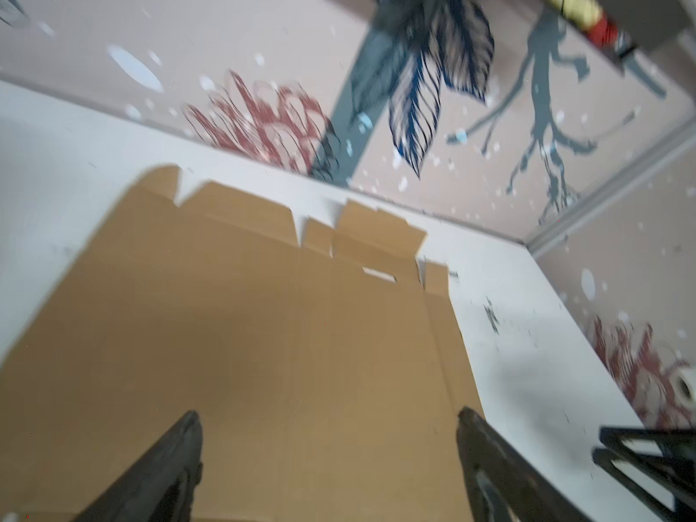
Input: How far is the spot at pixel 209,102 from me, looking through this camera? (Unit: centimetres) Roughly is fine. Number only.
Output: 43
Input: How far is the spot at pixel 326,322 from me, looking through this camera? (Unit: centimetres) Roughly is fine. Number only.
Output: 35
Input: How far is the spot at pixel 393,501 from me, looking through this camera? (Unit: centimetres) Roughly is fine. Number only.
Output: 28
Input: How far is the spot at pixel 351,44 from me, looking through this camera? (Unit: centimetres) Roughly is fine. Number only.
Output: 42
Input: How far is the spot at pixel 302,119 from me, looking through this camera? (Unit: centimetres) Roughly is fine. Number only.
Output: 48
